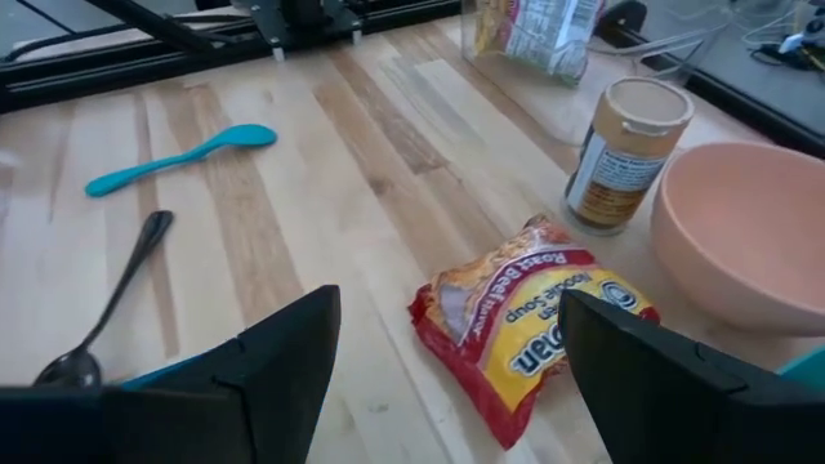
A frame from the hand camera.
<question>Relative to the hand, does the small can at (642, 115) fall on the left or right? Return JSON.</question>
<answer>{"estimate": "right"}</answer>
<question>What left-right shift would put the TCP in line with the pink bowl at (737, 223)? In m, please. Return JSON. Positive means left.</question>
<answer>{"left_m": -0.248}</answer>
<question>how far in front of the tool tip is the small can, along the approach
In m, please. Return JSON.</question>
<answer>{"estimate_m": 0.199}</answer>
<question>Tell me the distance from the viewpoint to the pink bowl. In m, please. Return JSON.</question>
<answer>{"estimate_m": 0.330}</answer>
